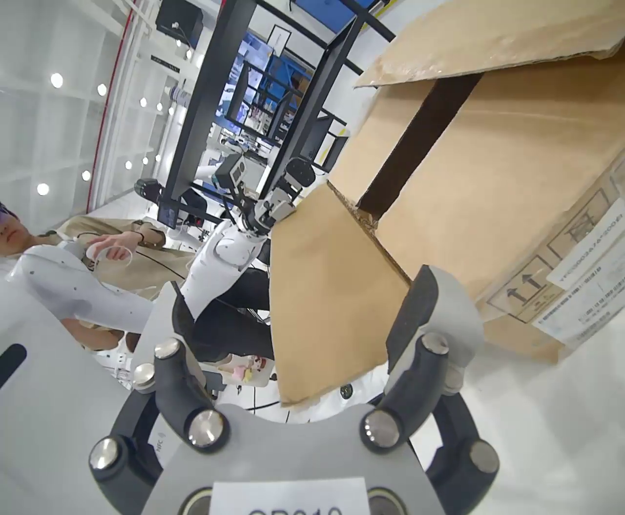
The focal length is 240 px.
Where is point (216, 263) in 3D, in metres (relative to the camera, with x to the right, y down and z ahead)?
(-0.220, 0.006, 0.564)

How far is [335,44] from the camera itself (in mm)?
799

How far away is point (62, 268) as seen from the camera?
0.440 m

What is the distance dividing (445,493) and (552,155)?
0.157 metres

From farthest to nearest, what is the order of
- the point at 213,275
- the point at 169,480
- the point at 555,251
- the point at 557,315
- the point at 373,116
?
the point at 213,275
the point at 373,116
the point at 557,315
the point at 555,251
the point at 169,480

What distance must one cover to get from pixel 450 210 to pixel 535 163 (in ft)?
0.163

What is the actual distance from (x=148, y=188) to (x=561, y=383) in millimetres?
2002

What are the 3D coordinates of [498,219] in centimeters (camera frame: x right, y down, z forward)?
(10.6, -2.4, 12.7)

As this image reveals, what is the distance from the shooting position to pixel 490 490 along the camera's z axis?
204 millimetres

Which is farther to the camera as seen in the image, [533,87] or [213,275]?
[213,275]

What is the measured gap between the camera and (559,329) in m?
0.161

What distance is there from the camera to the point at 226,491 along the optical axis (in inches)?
2.18

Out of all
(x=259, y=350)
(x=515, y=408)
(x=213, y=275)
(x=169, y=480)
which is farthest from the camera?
(x=259, y=350)

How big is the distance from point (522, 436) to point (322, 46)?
3.894ft

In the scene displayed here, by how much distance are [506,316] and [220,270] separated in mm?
546

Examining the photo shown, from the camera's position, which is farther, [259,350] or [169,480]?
[259,350]

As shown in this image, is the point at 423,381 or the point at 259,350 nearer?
the point at 423,381

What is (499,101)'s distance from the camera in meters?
0.148

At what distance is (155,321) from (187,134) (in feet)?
2.621

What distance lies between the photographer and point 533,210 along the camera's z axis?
0.373ft

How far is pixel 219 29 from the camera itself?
23.53 inches

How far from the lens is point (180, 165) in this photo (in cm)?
74.3

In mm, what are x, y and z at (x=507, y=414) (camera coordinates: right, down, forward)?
(189, 144, 216)
